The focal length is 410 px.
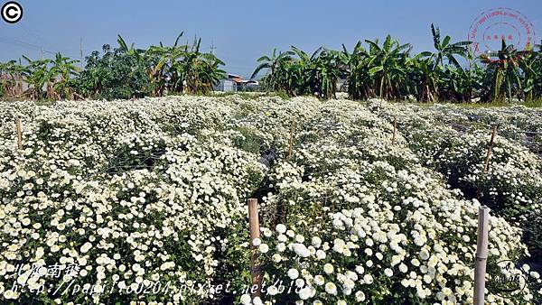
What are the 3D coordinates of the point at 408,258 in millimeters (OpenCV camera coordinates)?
(1007, 776, 3018)

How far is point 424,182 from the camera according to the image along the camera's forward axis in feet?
15.5

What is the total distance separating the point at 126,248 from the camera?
3.39 metres

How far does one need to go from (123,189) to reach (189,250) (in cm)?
85

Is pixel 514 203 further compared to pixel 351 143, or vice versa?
pixel 351 143

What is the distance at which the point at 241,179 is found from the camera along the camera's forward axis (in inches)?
238

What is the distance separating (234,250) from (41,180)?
189cm

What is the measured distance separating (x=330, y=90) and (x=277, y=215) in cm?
2114

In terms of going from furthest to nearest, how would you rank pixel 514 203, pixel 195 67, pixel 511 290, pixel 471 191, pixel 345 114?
pixel 195 67
pixel 345 114
pixel 471 191
pixel 514 203
pixel 511 290

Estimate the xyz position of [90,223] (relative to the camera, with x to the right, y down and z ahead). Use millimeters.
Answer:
(-1471, 579, 3369)

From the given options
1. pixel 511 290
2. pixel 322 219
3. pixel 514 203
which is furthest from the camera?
pixel 514 203

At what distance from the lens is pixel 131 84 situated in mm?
19516

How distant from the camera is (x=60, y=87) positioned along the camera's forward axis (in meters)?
20.9

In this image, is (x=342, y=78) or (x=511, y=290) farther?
(x=342, y=78)

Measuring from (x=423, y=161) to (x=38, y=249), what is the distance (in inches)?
283

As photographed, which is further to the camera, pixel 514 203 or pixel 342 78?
pixel 342 78

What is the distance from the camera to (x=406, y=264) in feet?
9.72

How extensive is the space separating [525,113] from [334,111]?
8.22 m

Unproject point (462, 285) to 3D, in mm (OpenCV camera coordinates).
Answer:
(1378, 961, 2977)

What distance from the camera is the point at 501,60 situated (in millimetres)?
23672

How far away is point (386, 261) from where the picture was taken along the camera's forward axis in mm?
2932

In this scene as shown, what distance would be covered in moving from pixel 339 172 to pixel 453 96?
22180 mm

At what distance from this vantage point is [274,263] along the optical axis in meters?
2.85
